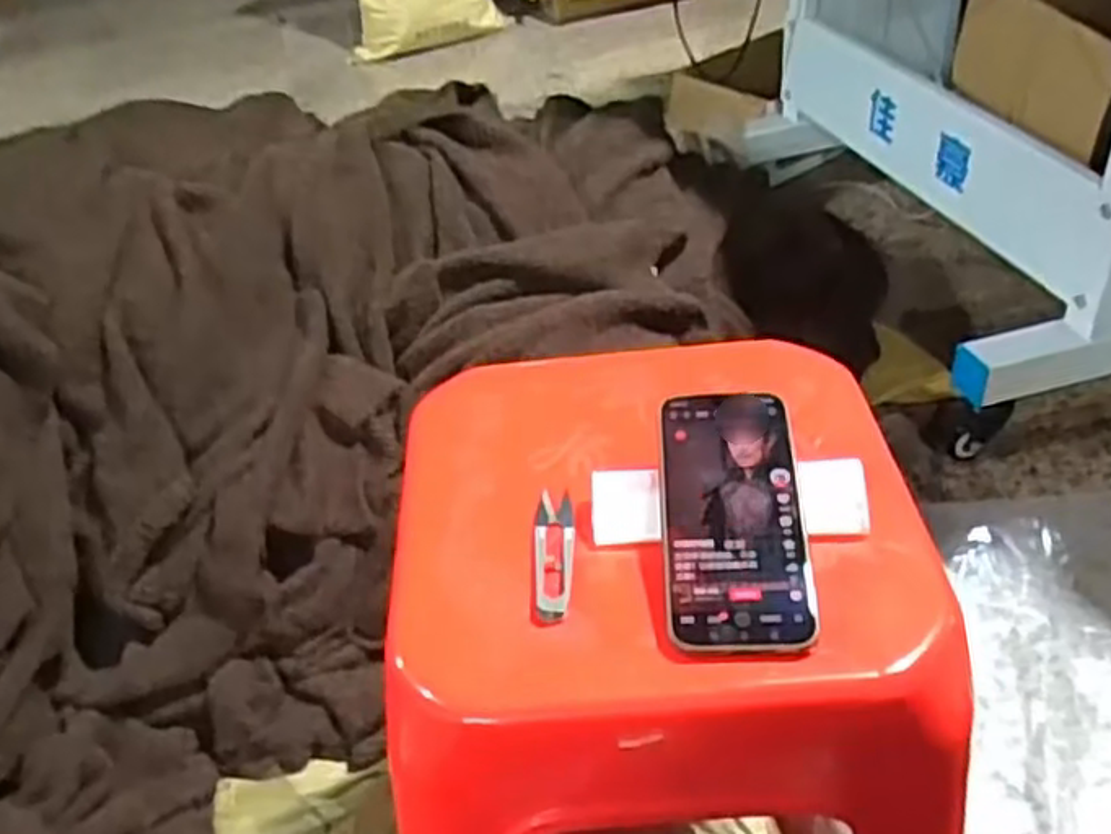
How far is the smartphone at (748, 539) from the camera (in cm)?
54.9
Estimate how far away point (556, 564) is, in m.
0.571
